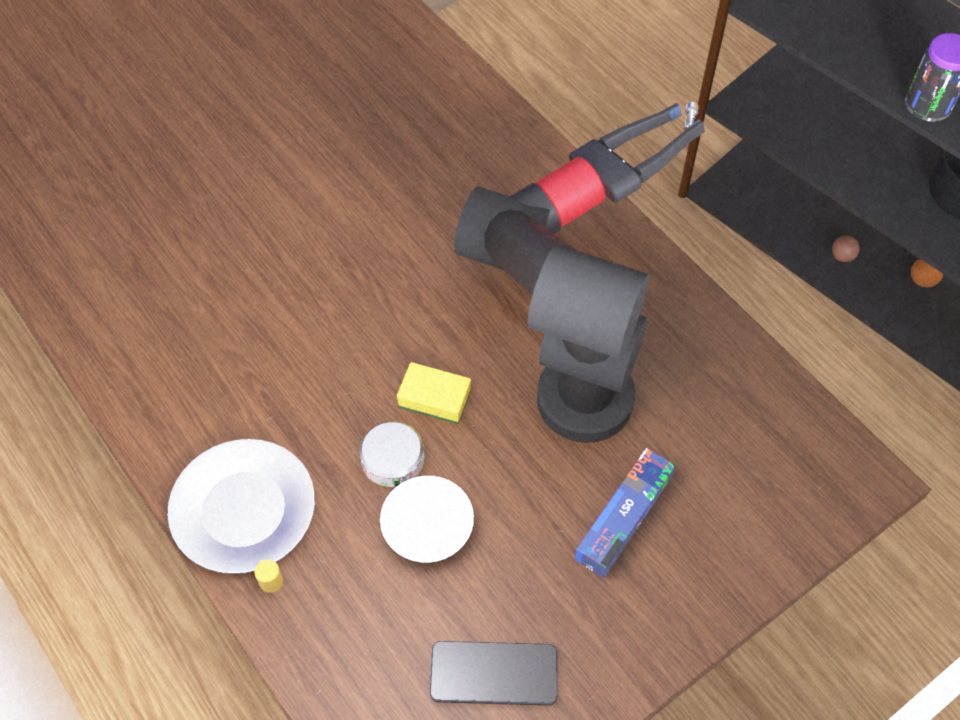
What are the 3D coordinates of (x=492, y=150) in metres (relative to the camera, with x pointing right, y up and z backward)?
(0.020, 0.331, -1.910)

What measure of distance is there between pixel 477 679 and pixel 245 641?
29.2cm

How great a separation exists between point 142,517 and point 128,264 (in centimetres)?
70.6

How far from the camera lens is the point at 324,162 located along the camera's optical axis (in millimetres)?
1898

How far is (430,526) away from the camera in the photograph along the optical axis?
1573 millimetres

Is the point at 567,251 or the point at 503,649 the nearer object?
the point at 567,251

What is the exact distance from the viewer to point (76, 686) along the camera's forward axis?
7.083ft

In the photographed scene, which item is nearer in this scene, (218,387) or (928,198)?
(218,387)

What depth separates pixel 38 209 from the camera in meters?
1.851

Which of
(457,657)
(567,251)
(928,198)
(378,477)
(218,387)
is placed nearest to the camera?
(567,251)

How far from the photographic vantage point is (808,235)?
8.724ft

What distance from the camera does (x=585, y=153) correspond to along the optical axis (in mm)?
1730

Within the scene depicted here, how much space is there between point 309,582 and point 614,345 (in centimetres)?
51.5

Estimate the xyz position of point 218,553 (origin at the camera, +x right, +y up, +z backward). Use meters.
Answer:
(-0.335, -0.248, -1.547)

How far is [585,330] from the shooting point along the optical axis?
133.3cm

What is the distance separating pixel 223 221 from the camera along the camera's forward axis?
1838 mm

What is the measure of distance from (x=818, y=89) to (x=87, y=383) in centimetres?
161.7

